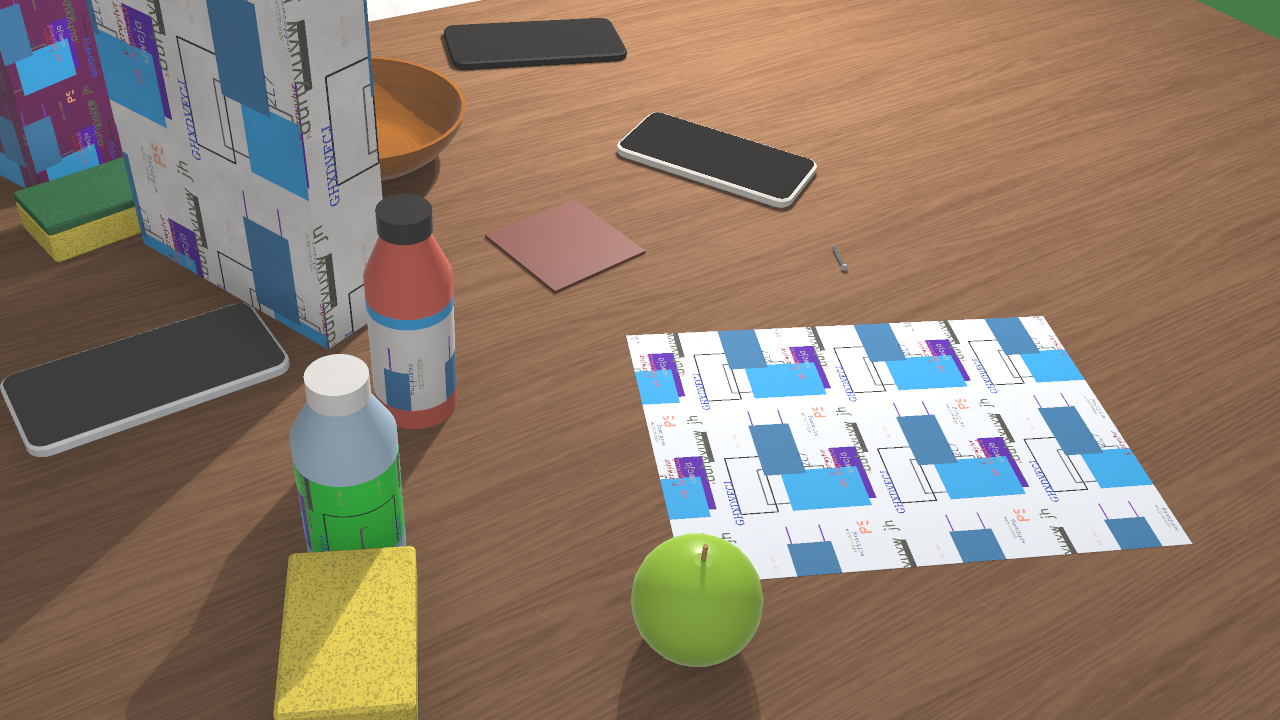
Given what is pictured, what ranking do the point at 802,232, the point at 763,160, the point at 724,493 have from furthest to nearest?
the point at 763,160 → the point at 802,232 → the point at 724,493

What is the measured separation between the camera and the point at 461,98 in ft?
3.063

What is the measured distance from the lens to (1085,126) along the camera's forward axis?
1.064 meters

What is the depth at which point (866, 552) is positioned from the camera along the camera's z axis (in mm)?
666

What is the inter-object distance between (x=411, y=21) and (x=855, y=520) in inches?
27.22

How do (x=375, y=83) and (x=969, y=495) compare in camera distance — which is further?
(x=375, y=83)

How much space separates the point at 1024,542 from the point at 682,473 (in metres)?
0.198

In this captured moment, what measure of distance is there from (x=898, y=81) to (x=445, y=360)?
1.959 ft

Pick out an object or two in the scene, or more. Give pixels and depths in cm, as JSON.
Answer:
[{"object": "bottle", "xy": [410, 315], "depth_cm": 66.0}]

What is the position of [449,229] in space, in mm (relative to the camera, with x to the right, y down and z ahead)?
(-139, -95, 875)

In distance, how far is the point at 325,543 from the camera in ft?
1.992

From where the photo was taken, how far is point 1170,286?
2.902ft

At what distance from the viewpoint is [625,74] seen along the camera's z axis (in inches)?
42.42

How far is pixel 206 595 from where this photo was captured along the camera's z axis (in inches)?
24.13

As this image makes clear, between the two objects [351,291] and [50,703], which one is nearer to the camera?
[50,703]

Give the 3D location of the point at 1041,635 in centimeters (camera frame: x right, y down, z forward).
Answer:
(21.1, 14.5, 63.1)

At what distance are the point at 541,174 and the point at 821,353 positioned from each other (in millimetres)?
282

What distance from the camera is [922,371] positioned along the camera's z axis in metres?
0.789
